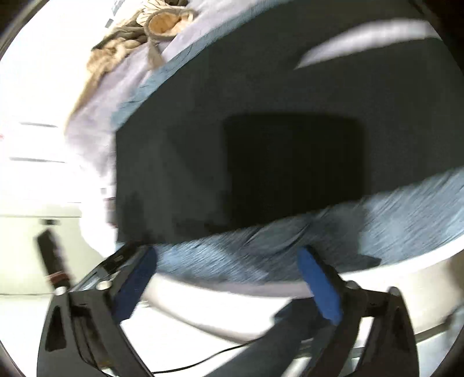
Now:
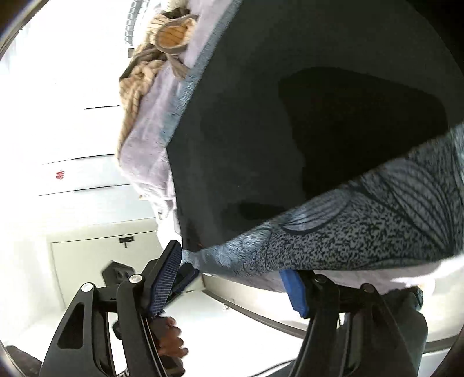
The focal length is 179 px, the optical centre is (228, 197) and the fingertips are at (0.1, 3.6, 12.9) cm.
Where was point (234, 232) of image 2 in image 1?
[181, 236]
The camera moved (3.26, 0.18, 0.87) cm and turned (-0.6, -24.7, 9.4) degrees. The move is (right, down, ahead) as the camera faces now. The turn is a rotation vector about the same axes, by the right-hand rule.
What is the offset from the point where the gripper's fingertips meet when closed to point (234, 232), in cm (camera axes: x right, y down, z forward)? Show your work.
In image 1: (181, 236)
Lens distortion: small
Without the rotation = (181, 236) rotated by (0.6, 24.7, -9.4) degrees = (266, 234)
Shift in x = 266 - 234 = 32 px
Pixels from centre = 266 - 228 = 38 px
Depth = (focal length × move right - pixels from centre × move ahead) / shift = (179 × 3.26 - 38 × 0.87) / 32 = (583.54 - 33.06) / 32 = 550.48 / 32 = 17.2 cm
Right of the camera = (x - centre x) × depth / focal length = (234 - 228) × 17.2 / 179 = 0.6 cm
Down from the camera = (y - centre y) × depth / focal length = (232 - 197) × 17.2 / 179 = 3.4 cm
Offset = (right, down, depth) - fingertips = (0.6, 3.4, 17.2) - (0.1, 3.6, 12.9) = (0.5, -0.2, 4.3) cm
Between the fingers? no
